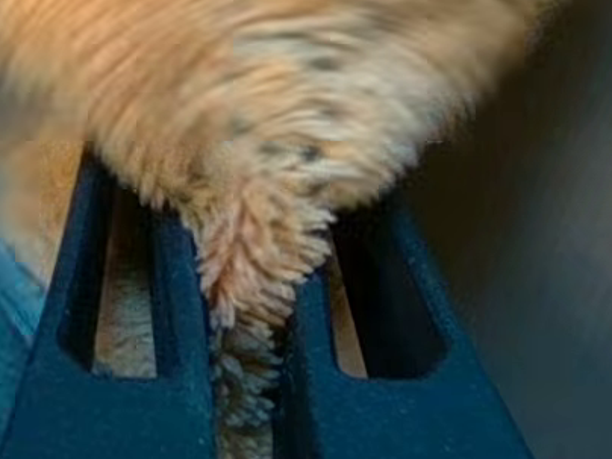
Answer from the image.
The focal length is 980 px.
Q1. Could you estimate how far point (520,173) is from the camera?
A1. 144 millimeters

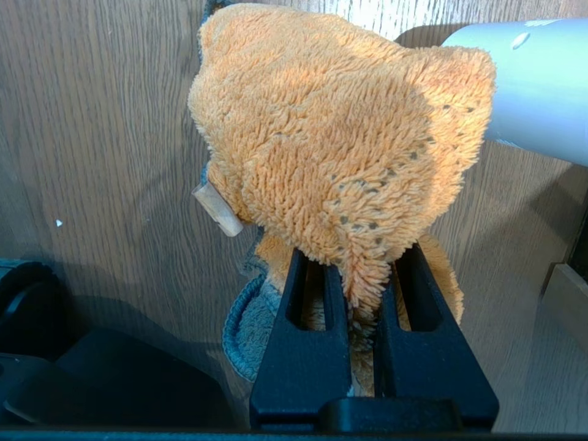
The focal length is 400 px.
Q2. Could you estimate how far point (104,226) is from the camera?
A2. 460 millimeters

